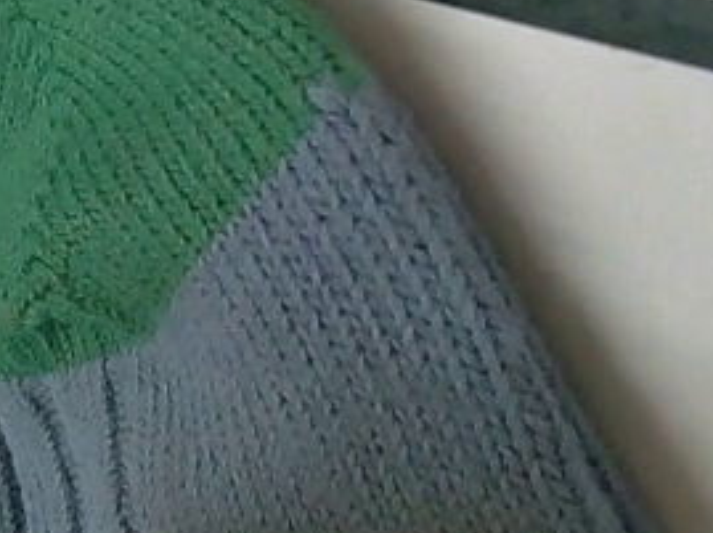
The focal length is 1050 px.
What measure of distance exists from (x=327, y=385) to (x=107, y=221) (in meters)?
0.025

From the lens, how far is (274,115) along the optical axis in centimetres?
7.4

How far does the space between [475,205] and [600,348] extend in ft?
0.042

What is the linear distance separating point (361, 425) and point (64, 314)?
1.33 inches

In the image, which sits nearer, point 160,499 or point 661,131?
point 661,131

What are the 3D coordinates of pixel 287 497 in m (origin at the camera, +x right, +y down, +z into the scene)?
(-0.006, 0.018, 0.084)

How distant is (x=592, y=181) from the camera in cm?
6.8

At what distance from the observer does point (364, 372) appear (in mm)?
76

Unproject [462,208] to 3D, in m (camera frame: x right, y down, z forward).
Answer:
(0.007, -0.004, 0.072)

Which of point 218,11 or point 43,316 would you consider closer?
point 218,11

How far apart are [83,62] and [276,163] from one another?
20 millimetres

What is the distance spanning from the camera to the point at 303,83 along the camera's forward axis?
7.3 cm

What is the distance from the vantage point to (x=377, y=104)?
2.81 inches

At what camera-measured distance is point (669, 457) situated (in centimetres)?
7.1

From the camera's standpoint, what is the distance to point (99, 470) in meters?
0.102

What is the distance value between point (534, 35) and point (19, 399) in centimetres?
6.7

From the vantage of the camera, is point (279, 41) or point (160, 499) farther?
point (160, 499)

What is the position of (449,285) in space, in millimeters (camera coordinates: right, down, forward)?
(6, 1, 72)

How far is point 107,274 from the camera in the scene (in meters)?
0.091

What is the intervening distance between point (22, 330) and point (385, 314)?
0.043m

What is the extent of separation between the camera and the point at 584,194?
0.069 meters
